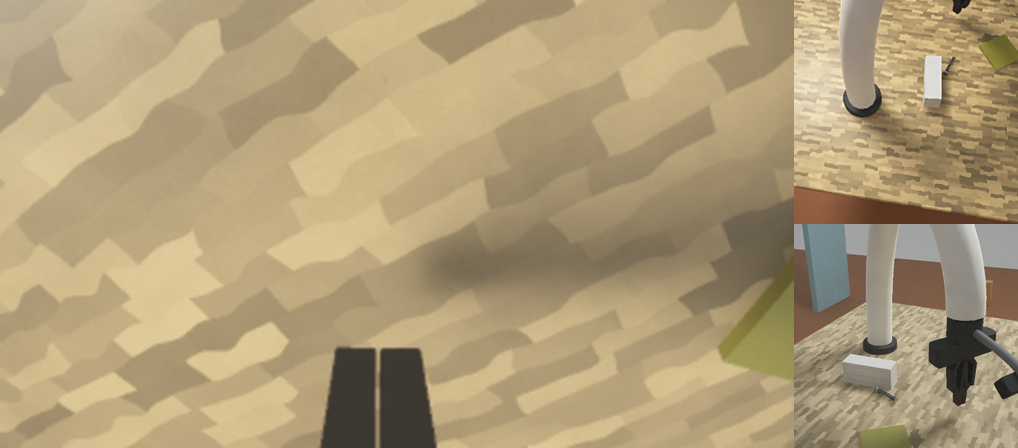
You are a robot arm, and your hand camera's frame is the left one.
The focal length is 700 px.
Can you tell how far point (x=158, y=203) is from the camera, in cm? roughly 15.9 centimetres
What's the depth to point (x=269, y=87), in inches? roughly 5.6 inches
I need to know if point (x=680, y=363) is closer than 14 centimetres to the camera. nope
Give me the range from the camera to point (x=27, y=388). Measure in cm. roughly 20.0 centimetres
